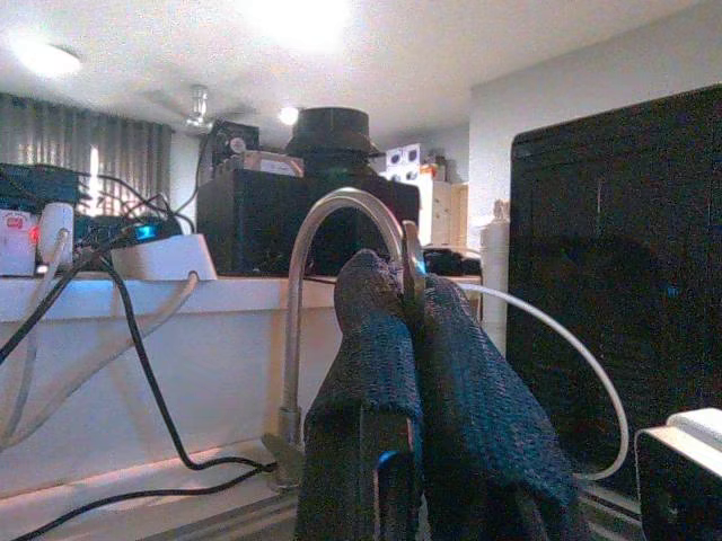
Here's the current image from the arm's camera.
| lens-to-spot at pixel (363, 340) distance | 3 inches |
| lens-to-spot at pixel (373, 325) distance | 3 inches |
| lens-to-spot at pixel (100, 515) distance | 17 inches |
| lens-to-spot at pixel (40, 203) distance | 17 inches |
| lens-to-spot at pixel (260, 408) distance | 21 inches |
| lens-to-spot at pixel (199, 406) distance | 19 inches |
